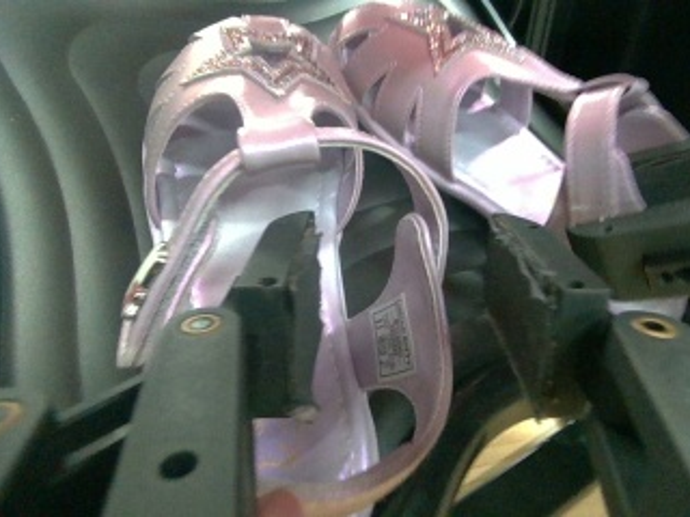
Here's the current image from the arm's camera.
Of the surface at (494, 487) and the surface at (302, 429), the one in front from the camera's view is the surface at (302, 429).
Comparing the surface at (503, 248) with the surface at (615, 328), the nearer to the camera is the surface at (615, 328).
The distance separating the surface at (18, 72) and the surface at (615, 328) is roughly 8.3 inches.
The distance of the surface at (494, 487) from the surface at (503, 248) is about 6.7 inches.
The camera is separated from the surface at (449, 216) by 7.4 inches.
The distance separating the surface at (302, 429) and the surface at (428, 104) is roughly 4.6 inches.
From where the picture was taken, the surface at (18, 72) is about 7.0 inches away.
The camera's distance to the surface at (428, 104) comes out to 6.5 inches.
